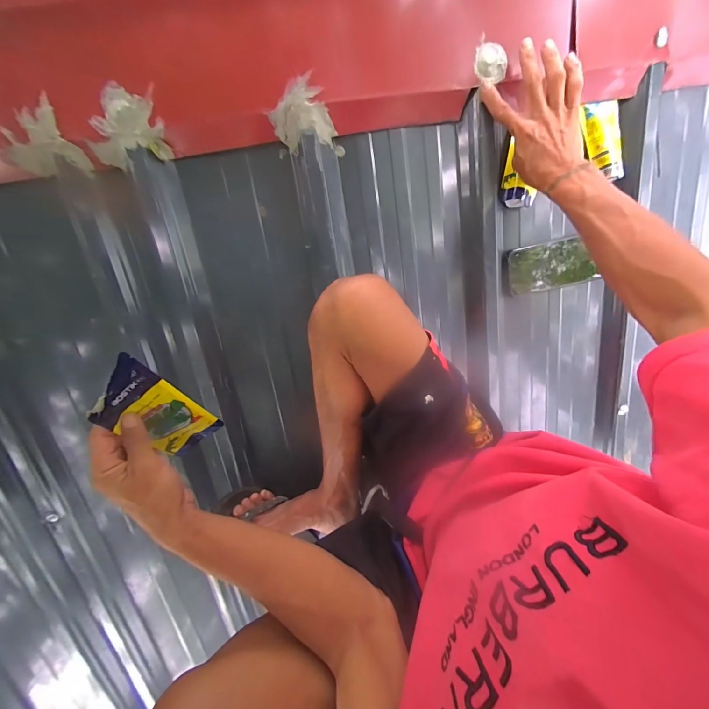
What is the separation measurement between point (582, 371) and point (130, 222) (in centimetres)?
80.1

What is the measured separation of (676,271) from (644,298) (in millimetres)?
31

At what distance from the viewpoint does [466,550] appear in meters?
0.313

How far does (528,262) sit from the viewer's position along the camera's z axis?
52.6cm

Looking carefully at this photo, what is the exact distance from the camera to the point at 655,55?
0.437 metres

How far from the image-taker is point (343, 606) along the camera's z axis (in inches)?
12.93

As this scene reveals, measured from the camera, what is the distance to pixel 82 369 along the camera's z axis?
544mm

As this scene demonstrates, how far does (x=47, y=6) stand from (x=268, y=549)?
25.16 inches

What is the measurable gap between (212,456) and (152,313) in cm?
26.0

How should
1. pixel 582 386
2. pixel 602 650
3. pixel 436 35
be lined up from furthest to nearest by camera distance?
1. pixel 582 386
2. pixel 436 35
3. pixel 602 650

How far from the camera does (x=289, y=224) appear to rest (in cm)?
47.7

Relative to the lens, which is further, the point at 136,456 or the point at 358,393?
the point at 358,393

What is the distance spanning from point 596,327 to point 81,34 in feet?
2.769

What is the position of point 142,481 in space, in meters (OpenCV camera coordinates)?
(-0.205, 0.123, 0.302)

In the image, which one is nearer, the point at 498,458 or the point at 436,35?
the point at 498,458

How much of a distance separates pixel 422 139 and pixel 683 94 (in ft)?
1.381

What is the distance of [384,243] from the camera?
48.8cm

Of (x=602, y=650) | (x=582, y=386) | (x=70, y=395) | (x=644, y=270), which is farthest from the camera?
(x=582, y=386)

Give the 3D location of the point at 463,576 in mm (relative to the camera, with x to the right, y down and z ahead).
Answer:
(102, 208, 292)

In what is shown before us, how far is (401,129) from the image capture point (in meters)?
0.450

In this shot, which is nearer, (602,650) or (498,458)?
(602,650)

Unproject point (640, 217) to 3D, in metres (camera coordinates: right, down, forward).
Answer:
(0.297, -0.142, 0.324)

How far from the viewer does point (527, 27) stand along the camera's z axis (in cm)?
42.4
